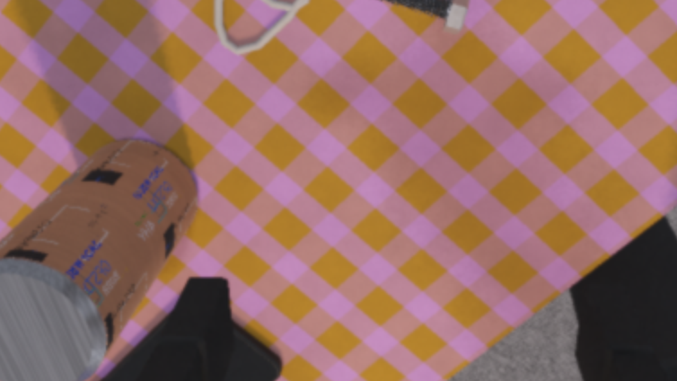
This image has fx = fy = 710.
wrist image vertical delta from the tool axis to the bolt at (419,0) (mm; use signs: + is down): -7
lateral correction for the can at (74,268): left
sideways move to the bolt at (419,0) (mm; positive means right): +6
